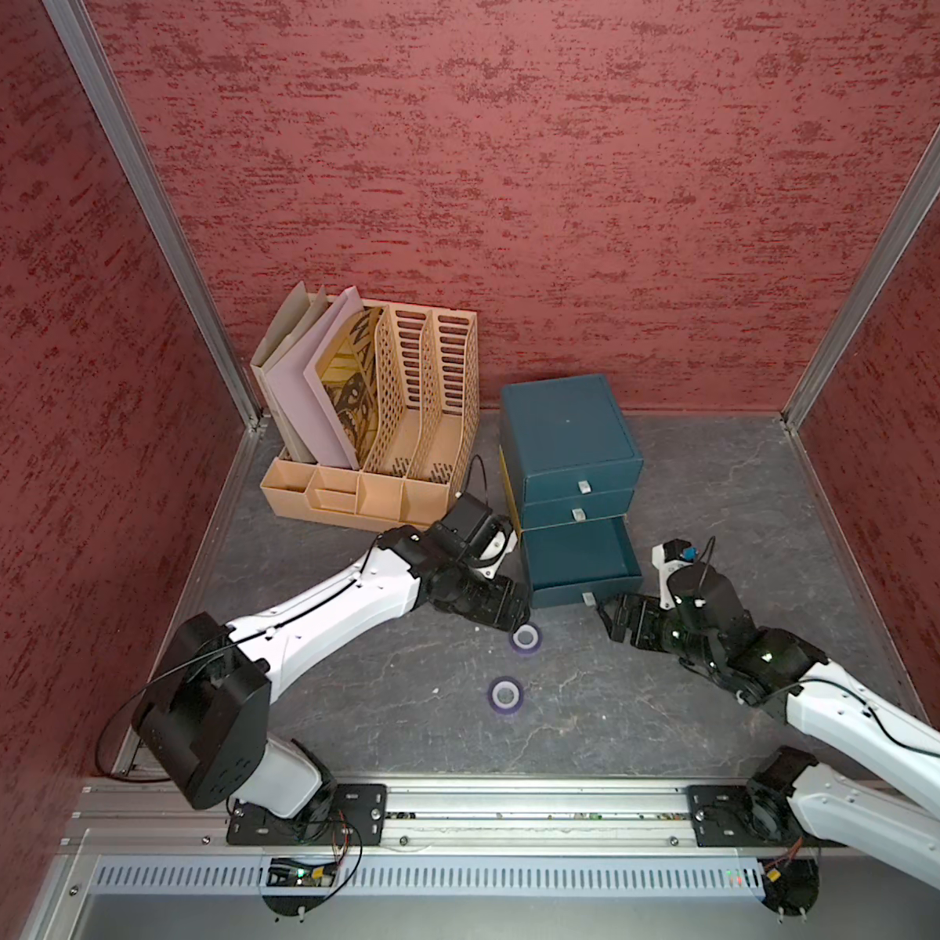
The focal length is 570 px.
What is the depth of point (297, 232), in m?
0.958
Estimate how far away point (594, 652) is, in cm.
90.2
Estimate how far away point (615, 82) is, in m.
0.777
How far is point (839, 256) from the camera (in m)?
0.991
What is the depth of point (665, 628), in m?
0.710
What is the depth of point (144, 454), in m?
0.901
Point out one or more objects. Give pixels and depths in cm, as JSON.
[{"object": "purple tape roll", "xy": [505, 695], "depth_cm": 85.7}, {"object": "yellow patterned book", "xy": [350, 367], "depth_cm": 99.1}, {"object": "aluminium front rail", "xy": [443, 839], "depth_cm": 74.8}, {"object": "grey-beige folder", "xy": [298, 317], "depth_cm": 94.7}]
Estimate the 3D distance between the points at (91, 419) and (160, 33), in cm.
51.8
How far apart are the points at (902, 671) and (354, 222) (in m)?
1.169
